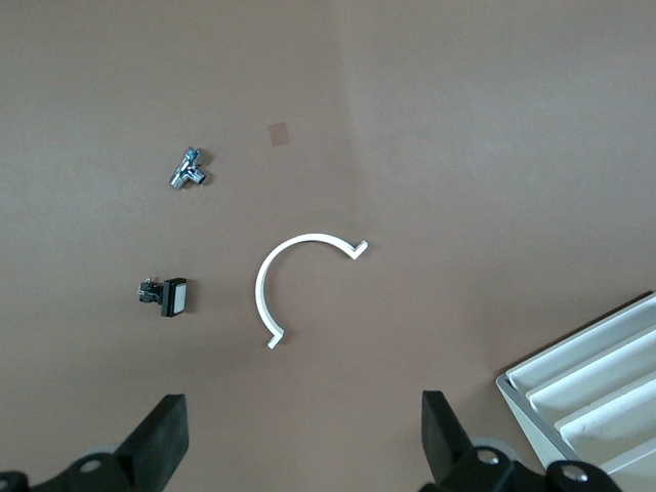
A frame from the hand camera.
Looking down the gripper's axis, the fingertips are behind the curved strip at (x=322, y=238) by 15.5 inches.
The gripper's vertical error to the curved strip at (x=322, y=238), expressed in its own frame, is 1.8 inches up.
